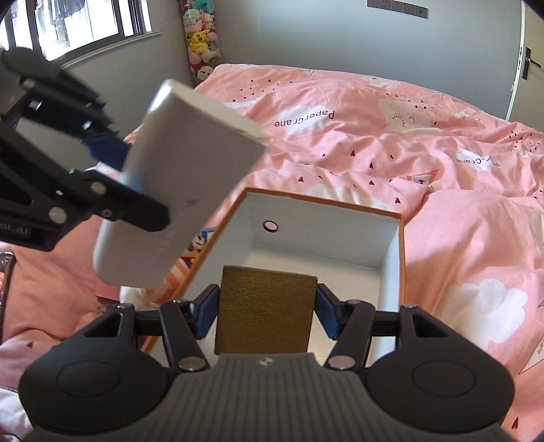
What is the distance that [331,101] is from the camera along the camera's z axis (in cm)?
62.3

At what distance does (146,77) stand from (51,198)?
6.159ft

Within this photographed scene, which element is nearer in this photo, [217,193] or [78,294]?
[217,193]

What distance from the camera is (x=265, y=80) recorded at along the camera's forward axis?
929mm

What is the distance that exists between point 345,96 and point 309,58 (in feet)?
4.272

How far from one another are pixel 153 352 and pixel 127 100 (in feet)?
5.629

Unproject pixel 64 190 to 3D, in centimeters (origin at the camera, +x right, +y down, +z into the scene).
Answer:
(-7.9, -1.5, 7.6)

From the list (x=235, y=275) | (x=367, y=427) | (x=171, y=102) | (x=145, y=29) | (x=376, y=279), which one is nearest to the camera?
(x=367, y=427)

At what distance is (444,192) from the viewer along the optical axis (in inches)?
15.22

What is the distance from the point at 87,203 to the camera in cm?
8.5

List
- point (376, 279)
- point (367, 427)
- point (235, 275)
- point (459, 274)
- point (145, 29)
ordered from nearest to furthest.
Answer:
point (367, 427)
point (235, 275)
point (459, 274)
point (376, 279)
point (145, 29)

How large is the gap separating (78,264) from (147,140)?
1.077ft

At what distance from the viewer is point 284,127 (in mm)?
663

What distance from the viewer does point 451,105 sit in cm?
72.2

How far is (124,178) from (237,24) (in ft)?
6.917

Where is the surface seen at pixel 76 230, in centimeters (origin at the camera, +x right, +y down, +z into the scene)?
(-30.3, 0.0, 32.4)

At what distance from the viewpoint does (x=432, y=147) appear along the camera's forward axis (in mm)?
570

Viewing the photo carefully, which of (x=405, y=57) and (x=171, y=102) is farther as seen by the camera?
(x=405, y=57)

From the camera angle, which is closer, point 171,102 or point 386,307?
point 171,102

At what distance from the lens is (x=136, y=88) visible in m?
1.380

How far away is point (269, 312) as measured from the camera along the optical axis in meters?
0.124

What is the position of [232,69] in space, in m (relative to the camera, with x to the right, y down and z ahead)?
(-0.157, -0.718, 0.977)

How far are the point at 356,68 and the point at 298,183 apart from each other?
1.611 m
